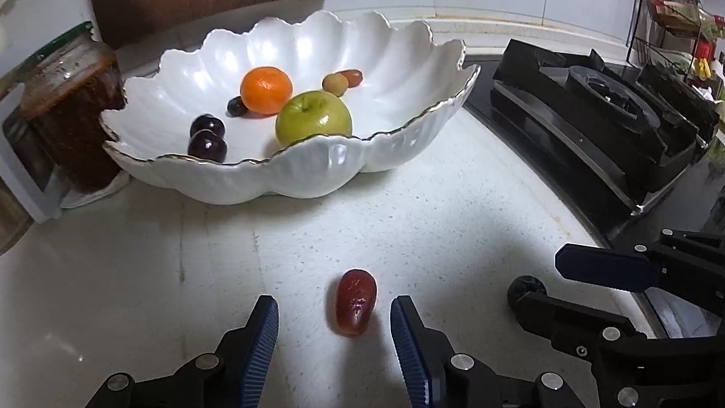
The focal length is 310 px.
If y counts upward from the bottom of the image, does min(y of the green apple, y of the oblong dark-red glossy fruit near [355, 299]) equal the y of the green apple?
no
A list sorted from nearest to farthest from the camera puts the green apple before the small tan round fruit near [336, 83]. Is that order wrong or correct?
correct
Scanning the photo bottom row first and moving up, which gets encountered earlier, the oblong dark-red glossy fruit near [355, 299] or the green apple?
the oblong dark-red glossy fruit
